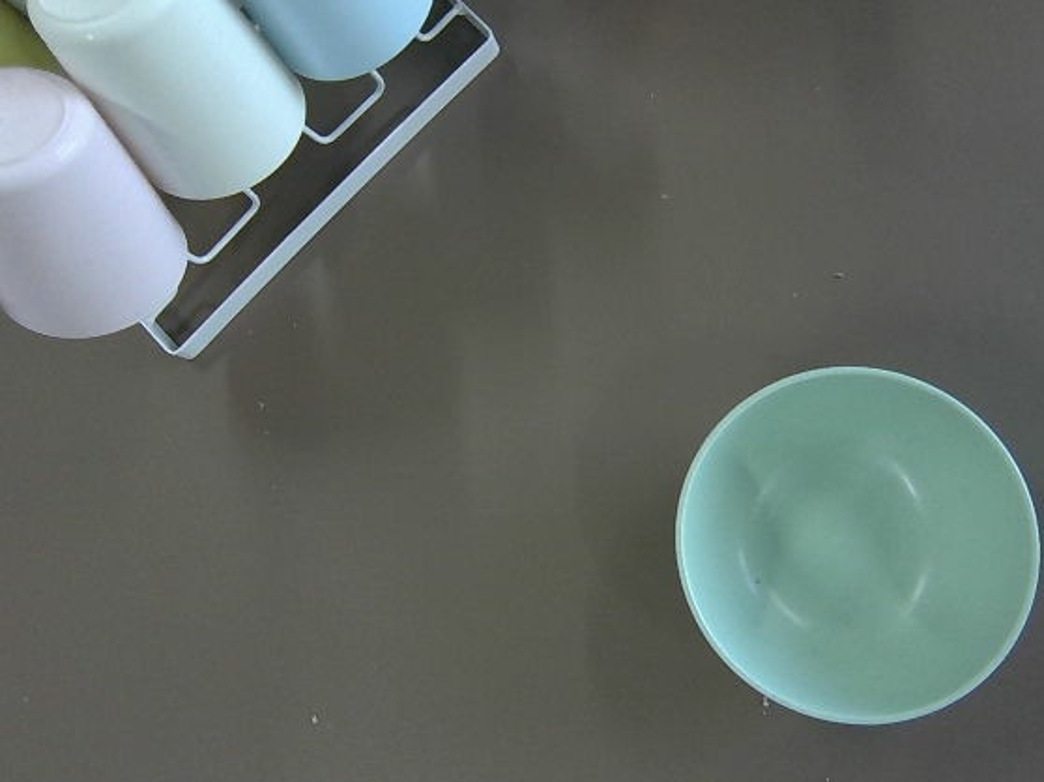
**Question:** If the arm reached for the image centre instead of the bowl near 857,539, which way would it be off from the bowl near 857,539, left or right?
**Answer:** left

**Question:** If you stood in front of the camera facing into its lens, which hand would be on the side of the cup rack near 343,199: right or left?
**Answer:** right

